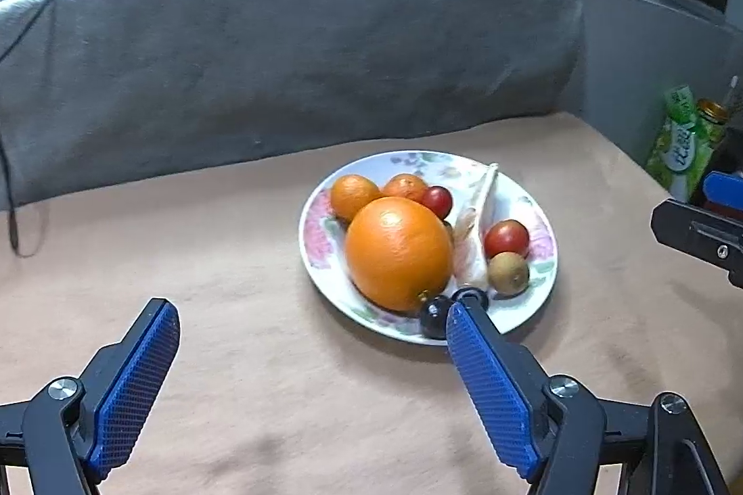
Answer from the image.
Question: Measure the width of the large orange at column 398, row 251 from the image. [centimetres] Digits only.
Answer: 6.1

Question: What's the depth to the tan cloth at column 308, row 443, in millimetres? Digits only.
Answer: 188

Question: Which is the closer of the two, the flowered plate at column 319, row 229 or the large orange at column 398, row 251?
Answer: large orange

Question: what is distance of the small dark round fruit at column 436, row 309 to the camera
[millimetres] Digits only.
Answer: 209

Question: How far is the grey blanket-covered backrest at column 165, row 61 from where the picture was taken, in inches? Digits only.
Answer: 12.0

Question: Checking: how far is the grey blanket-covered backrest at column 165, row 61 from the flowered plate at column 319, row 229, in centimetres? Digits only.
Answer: 17.8

